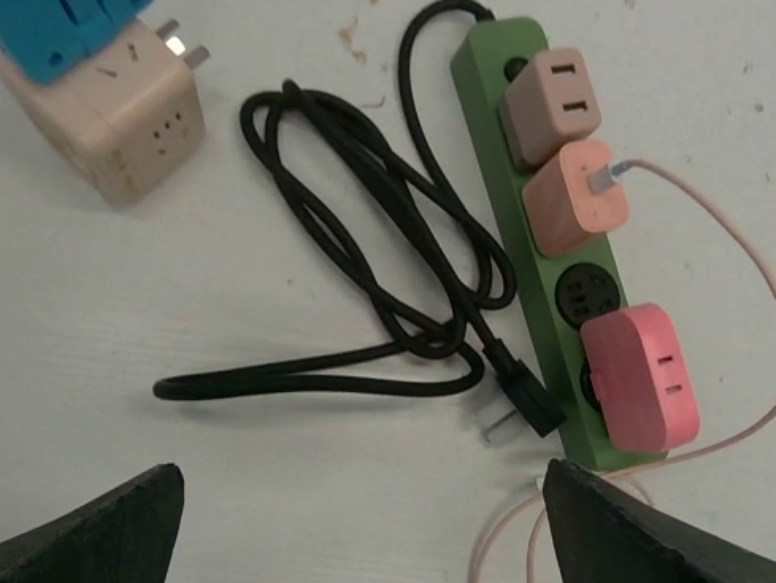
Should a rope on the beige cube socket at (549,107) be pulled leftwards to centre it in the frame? yes
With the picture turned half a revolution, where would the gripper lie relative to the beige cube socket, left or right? right
